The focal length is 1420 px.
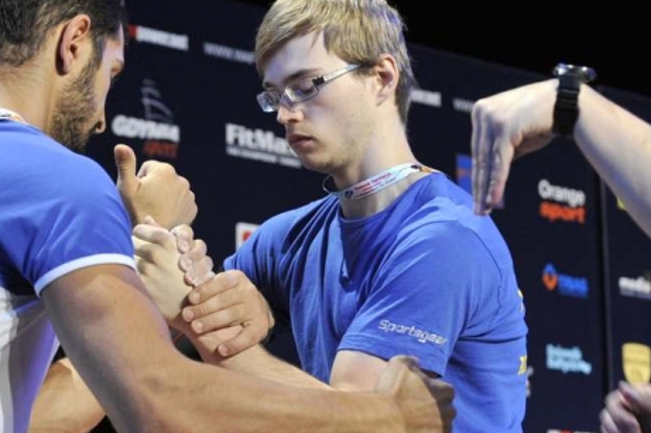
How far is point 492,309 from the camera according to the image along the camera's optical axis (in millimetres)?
2128

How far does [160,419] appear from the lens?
59.2 inches

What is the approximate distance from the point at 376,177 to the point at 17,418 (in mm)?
912

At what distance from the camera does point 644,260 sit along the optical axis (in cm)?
678

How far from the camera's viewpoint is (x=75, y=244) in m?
1.50

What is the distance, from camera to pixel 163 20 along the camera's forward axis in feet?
17.2

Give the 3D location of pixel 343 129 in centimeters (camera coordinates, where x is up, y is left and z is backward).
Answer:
(15, -3, -238)

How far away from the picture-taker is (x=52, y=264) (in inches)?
58.8

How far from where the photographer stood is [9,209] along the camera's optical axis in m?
1.53

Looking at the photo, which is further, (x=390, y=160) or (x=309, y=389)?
(x=390, y=160)

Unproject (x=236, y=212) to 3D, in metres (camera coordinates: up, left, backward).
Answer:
(0.02, 0.33, -5.32)

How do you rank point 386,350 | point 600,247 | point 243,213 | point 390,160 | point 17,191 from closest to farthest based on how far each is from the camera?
point 17,191
point 386,350
point 390,160
point 243,213
point 600,247

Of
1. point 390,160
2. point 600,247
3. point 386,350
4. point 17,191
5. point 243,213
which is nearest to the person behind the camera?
point 17,191

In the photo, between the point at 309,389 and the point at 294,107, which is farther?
the point at 294,107

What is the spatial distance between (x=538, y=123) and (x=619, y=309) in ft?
17.2

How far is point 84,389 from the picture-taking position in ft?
6.56

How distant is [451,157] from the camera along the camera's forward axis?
6.08m

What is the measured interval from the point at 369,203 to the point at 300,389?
0.75 meters

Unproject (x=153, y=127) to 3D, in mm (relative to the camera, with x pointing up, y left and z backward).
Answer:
(321, 621, -5110)

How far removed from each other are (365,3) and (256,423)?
1.11 m

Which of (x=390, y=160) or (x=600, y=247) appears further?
(x=600, y=247)

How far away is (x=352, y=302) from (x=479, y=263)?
0.23 meters

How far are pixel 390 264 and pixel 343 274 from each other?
0.65ft
